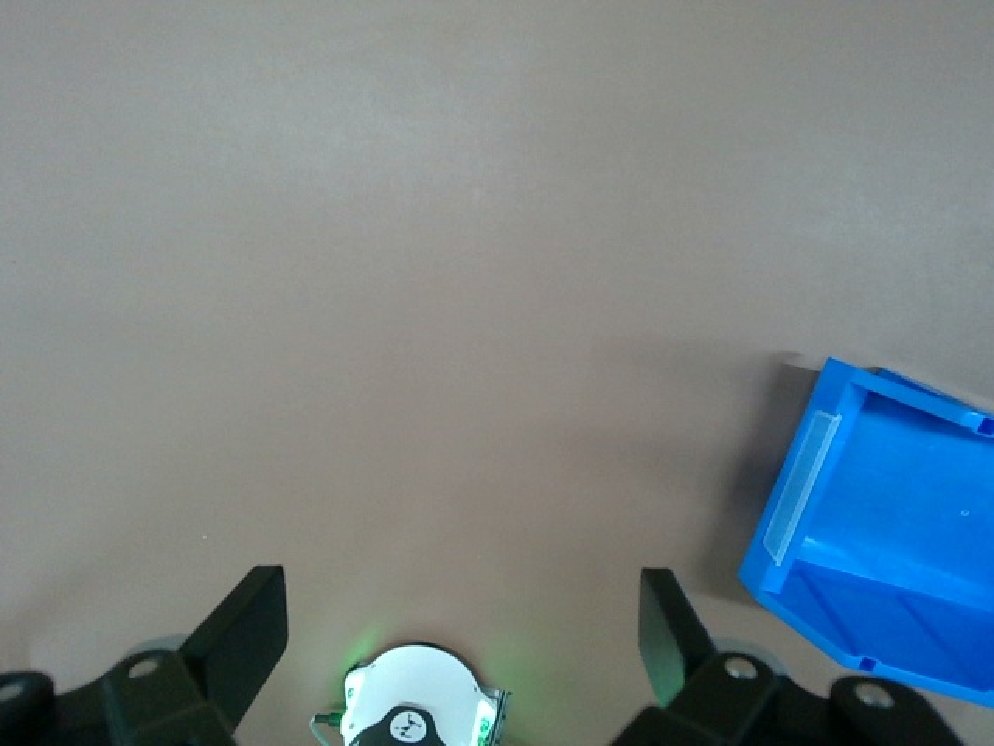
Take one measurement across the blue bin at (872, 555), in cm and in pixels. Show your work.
Real size ≈ 24.3 cm
Edge pixels: (854, 667), (963, 403)
Apparent size = √((963 - 854)² + (667 - 403)²) = 286 px
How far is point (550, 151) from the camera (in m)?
0.577
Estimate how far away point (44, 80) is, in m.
0.614
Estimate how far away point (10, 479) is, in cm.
73.2
